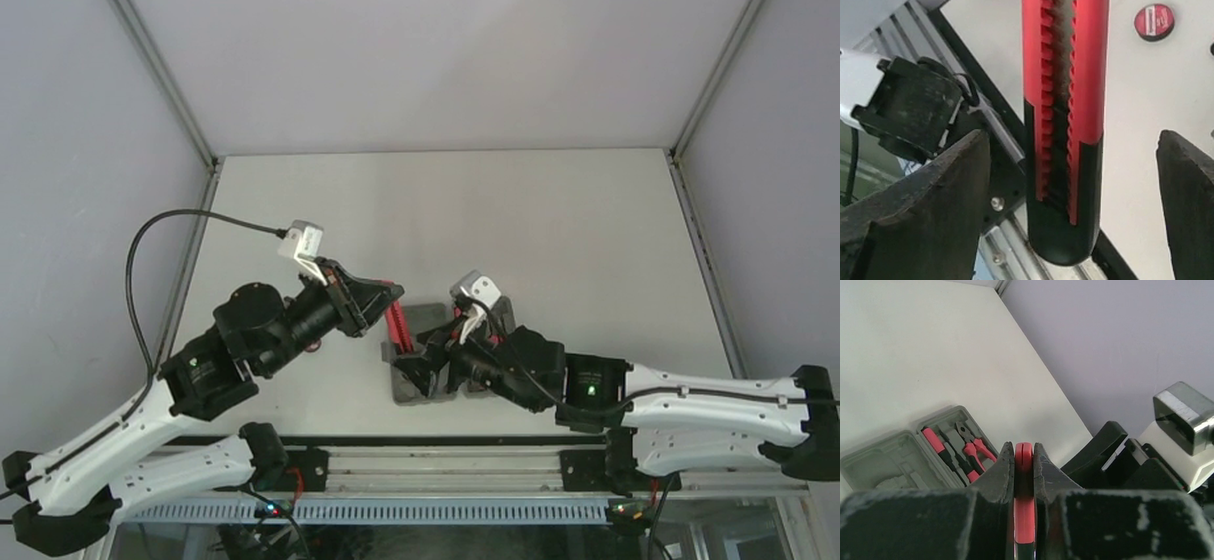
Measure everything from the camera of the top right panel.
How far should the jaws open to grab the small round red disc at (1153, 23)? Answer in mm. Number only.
44

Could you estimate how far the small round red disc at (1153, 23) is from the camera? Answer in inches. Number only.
19.1

